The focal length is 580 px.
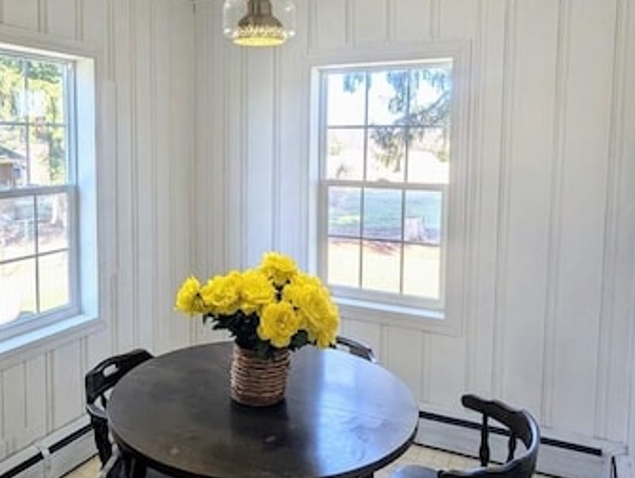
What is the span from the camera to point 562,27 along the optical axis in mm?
2843

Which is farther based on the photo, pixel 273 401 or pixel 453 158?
pixel 453 158

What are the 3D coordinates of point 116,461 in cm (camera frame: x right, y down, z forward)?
(-61, 67, 176)

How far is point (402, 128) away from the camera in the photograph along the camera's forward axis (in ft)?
10.9

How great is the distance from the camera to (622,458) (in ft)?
9.71

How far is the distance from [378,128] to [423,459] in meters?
1.81

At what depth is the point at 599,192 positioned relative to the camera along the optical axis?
2.89 meters

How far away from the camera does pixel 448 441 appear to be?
3353 mm

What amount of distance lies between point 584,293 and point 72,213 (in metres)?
2.61

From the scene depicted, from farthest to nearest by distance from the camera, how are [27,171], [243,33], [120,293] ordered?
1. [120,293]
2. [27,171]
3. [243,33]

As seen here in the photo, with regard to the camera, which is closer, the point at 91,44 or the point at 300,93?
the point at 91,44

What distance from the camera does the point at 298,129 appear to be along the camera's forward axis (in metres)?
3.46

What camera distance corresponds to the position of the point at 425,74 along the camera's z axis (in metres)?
3.22

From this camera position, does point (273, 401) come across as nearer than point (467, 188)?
Yes

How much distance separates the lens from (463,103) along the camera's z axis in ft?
10.1

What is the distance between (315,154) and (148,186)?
40.3 inches

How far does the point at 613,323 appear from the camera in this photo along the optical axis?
9.72 ft

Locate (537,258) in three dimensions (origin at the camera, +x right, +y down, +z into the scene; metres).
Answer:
(1.07, 0.08, 3.05)

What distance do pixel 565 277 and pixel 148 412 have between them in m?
2.10

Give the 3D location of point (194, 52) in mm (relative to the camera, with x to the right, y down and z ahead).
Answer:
(-817, -1232, 3663)

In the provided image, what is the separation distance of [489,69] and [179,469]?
239cm

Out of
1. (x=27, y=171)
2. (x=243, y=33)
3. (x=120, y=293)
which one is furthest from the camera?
(x=120, y=293)

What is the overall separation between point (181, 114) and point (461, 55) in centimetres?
172
